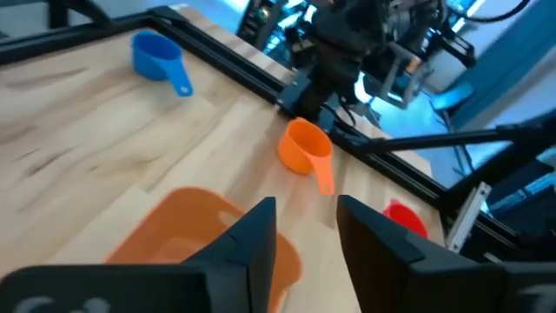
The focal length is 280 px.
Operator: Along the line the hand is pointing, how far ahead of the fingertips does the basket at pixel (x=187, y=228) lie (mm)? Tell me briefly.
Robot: Approximately 148 millimeters.
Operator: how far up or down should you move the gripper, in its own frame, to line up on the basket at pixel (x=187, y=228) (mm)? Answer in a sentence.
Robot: Moving 108 millimeters down aligns it.
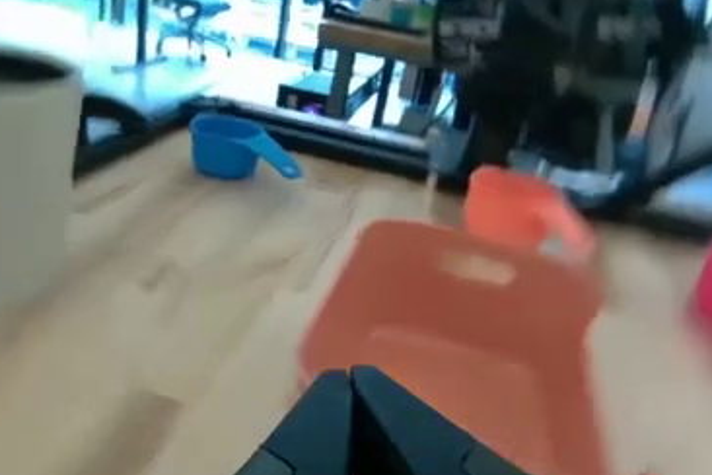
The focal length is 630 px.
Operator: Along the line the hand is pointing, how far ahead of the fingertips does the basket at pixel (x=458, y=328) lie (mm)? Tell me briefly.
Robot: Approximately 270 millimeters.
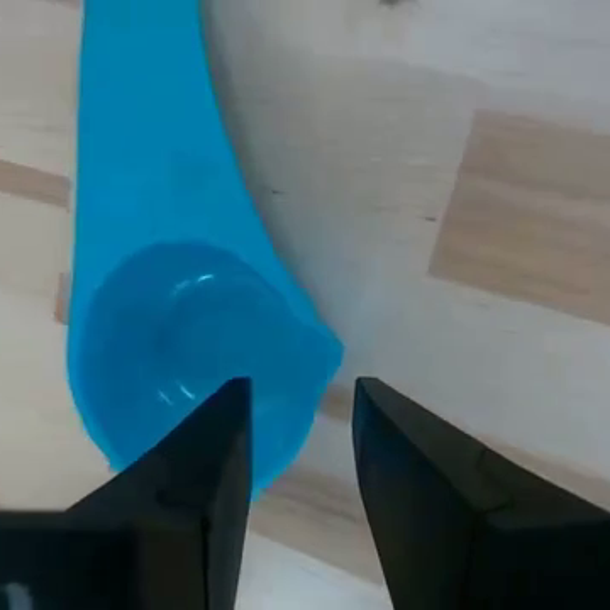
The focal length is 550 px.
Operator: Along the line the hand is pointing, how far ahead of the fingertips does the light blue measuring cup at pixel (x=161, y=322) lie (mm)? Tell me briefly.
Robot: Approximately 34 millimeters.
